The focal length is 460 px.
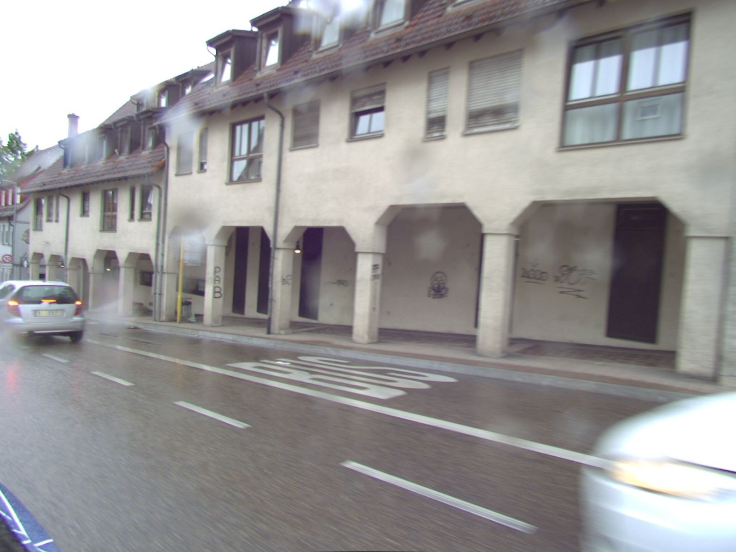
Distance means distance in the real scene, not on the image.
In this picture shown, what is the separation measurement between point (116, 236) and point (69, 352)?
11.7 metres

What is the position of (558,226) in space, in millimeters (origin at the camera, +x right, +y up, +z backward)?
(4692, 1194, -11275)

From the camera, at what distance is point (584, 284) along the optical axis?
35.7 ft

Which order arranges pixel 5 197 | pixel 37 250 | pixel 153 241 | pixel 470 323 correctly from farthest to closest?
pixel 5 197, pixel 37 250, pixel 153 241, pixel 470 323

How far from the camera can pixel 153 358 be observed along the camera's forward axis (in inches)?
698

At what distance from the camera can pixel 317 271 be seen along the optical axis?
1672 cm

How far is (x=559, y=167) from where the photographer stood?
27.3ft

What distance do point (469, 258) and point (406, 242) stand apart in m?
2.25

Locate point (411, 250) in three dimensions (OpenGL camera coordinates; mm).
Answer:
(1357, 764, -14084)

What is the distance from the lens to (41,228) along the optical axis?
28.8 meters

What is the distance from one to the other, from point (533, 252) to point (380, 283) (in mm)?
3981

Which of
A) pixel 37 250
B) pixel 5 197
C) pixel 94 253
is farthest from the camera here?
pixel 5 197

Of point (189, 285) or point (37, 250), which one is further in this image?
point (37, 250)

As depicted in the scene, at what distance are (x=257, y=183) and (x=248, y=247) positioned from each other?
5.70 meters

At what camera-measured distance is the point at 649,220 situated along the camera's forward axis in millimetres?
10057

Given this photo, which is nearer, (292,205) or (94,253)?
(292,205)

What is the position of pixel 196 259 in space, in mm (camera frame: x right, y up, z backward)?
(-6662, 634, -17855)

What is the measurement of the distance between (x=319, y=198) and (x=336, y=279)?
14.1ft

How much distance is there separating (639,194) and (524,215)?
2.03 m

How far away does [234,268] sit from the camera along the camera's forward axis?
65.8 feet

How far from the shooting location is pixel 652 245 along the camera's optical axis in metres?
9.93

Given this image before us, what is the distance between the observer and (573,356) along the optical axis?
933 centimetres

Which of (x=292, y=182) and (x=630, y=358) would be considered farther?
(x=292, y=182)
